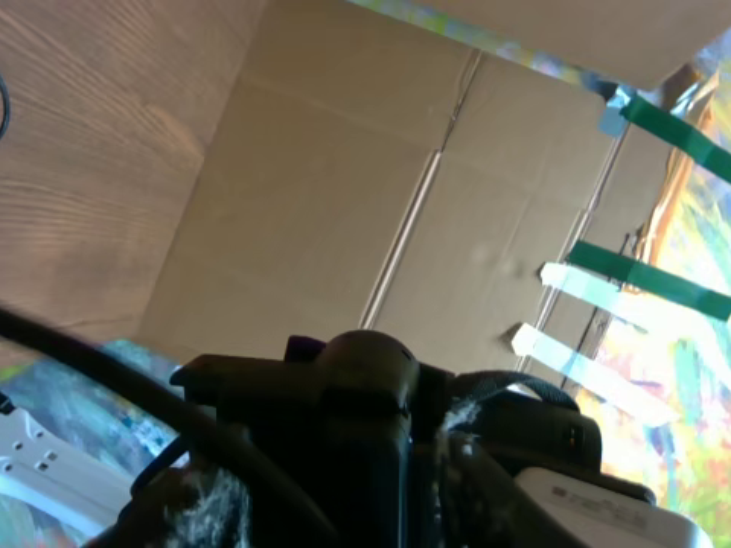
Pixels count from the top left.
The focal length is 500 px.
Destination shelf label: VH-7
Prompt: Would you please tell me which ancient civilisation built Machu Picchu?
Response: The Inca

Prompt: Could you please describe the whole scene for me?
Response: A large brown cardboard sheet with creases lies beside a wood-grain surface, with strips of green and pale tape along its right side. Colourful, paint-like patterned areas show around the edges. Black equipment and a dark cable fill much of the bottom of the view.

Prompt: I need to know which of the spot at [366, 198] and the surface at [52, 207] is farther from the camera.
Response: the spot at [366, 198]

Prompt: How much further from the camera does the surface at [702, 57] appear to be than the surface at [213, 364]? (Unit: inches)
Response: 30.9 inches

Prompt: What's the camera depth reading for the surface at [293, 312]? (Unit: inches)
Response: 39.3 inches

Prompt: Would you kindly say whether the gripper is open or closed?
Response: I can't tell for certain, because the dark equipment at the bottom of the photo doesn't clearly show the gripper's fingers.

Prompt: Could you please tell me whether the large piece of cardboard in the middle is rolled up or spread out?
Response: Spread out

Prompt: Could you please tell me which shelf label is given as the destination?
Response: VH-7

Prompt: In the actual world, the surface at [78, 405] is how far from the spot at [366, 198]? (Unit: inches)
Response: 29.3 inches

